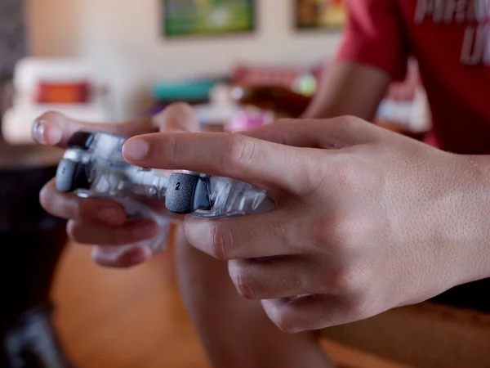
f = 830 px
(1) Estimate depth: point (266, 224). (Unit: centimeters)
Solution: roughly 37.1 centimeters
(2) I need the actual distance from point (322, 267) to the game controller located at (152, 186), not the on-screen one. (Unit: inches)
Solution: roughly 4.0 inches
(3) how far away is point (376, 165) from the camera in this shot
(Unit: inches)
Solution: roughly 14.9 inches
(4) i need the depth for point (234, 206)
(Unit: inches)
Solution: roughly 15.2 inches
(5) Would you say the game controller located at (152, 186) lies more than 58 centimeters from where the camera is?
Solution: no
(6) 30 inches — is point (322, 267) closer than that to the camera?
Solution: yes
